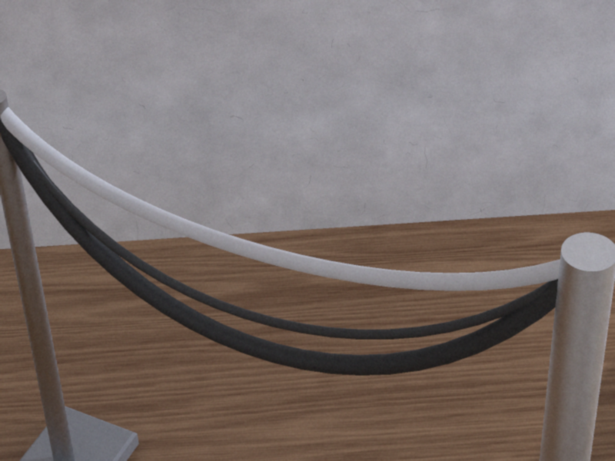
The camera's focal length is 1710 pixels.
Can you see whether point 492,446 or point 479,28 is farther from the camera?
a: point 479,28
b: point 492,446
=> a
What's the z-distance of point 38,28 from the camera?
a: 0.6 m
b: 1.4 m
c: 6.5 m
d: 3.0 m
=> b
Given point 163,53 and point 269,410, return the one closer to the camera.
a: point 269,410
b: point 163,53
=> a
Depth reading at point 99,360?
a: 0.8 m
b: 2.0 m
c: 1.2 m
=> c
